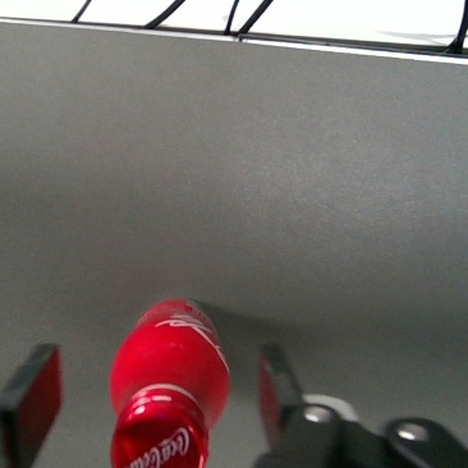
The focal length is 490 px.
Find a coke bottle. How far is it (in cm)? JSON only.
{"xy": [170, 370], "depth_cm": 17.4}
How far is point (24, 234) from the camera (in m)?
0.32
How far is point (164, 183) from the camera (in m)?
0.33
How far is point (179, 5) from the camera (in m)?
0.35
